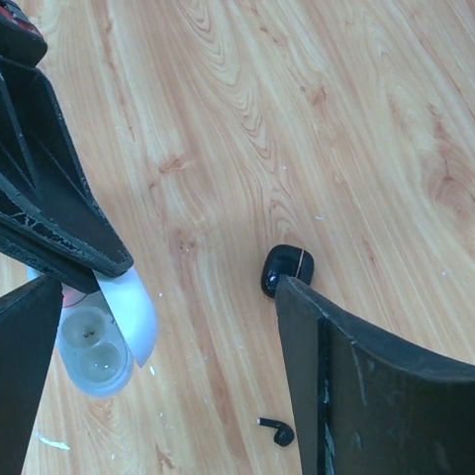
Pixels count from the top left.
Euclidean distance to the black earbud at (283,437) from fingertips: 11 inches
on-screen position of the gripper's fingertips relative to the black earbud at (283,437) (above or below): above
